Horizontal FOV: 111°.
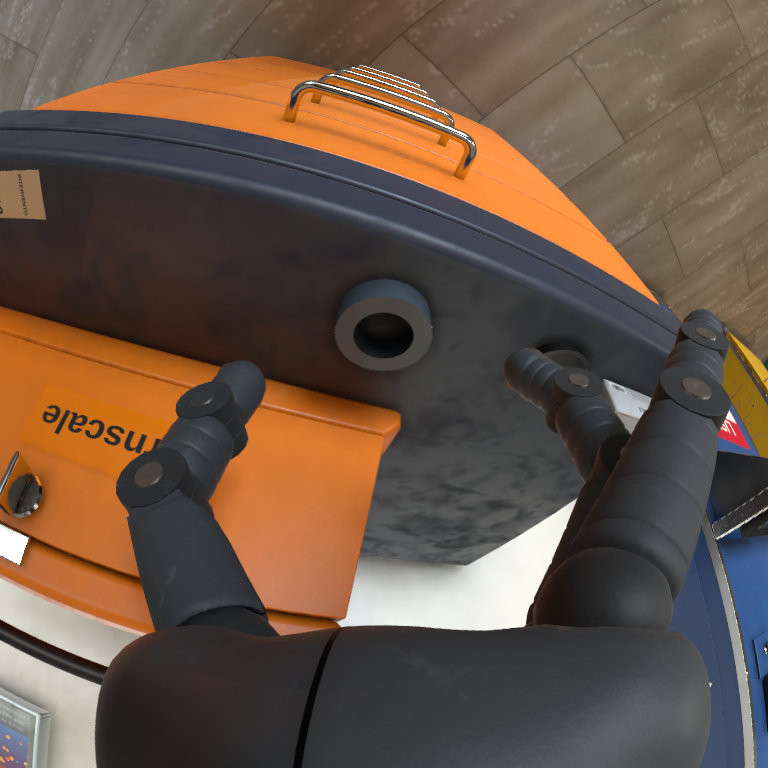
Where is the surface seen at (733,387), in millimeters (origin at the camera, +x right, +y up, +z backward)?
(1343, -13, -1099)

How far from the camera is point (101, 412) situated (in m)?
0.177

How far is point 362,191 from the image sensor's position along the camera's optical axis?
181mm

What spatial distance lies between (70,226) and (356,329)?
0.171 metres

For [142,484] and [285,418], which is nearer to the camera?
[142,484]

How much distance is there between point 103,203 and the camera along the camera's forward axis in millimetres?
147

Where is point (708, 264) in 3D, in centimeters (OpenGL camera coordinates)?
(120.0, 44.2, -106.7)

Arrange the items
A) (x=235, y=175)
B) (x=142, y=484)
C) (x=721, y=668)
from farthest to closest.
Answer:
(x=721, y=668), (x=235, y=175), (x=142, y=484)

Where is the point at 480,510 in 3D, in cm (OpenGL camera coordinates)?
(9.8, -12.8, -37.8)

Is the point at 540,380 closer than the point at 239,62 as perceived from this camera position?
Yes

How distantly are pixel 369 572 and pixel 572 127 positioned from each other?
112.5 centimetres

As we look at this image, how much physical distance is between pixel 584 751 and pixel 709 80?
1.413 meters

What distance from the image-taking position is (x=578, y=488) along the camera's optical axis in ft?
1.148

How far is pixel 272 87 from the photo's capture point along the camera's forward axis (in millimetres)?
338

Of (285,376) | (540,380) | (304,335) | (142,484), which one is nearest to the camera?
(142,484)

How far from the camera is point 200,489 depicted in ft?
0.314

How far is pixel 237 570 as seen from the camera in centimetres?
7.0

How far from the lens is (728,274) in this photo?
108.1cm

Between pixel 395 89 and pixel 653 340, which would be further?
pixel 395 89

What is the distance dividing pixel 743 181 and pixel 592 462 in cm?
153.3

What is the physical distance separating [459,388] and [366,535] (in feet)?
0.860

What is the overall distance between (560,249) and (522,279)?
3.57 inches

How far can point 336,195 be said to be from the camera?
16.7cm
